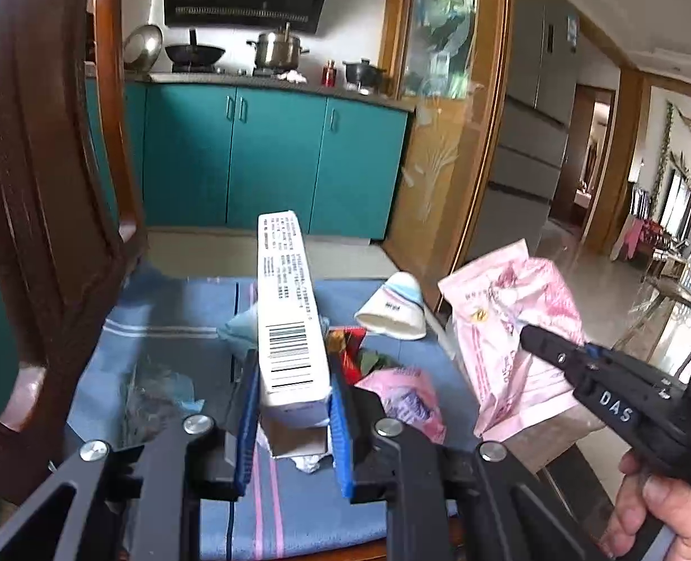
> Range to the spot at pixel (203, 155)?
1398 millimetres
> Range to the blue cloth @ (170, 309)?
404 millimetres
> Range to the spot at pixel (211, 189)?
1487 millimetres
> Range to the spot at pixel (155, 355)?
329 millimetres
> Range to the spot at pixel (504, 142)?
1571 millimetres
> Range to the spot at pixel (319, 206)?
1684 millimetres
